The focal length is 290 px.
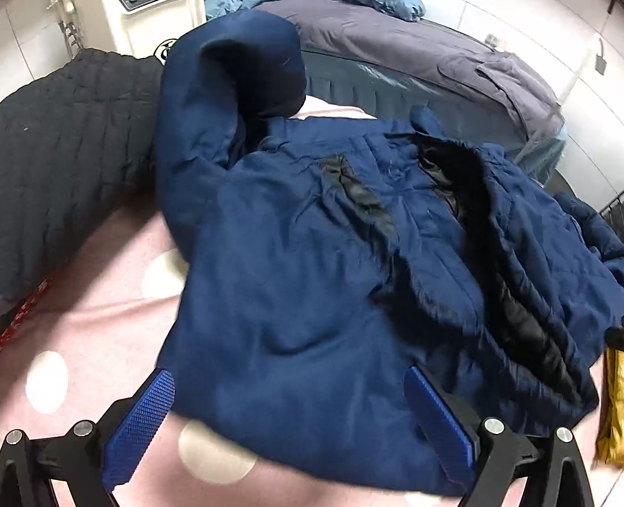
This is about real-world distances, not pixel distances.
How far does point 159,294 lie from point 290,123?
244 mm

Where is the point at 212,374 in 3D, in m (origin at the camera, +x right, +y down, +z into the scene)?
(-0.064, 0.078, 0.167)

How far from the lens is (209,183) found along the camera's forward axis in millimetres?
205

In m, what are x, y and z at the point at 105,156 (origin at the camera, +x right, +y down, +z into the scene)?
(-0.184, -0.095, 0.201)

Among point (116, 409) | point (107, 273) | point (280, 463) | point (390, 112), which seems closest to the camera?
point (116, 409)

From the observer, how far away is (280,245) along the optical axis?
0.213 metres

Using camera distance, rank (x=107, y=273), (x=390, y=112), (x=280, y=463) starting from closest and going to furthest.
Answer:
(x=280, y=463) < (x=107, y=273) < (x=390, y=112)

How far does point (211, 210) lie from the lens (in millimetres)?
202

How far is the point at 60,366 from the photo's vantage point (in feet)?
0.633

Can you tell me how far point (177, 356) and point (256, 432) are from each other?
75 mm

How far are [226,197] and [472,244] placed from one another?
0.245 m

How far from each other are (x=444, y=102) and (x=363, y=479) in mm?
938

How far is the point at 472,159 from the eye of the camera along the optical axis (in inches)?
10.92

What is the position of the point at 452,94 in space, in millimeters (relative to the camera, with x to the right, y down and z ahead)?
(428, -487, 697)

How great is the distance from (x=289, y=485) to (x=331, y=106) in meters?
0.529

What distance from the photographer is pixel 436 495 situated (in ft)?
0.567

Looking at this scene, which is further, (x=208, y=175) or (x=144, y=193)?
(x=144, y=193)

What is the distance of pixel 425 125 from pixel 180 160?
33.2 centimetres

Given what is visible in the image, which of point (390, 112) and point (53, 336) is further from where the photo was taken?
point (390, 112)

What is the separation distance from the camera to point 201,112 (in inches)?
7.76

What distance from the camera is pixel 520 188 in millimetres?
257

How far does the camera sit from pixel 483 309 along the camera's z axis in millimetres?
230

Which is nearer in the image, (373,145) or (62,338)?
(62,338)
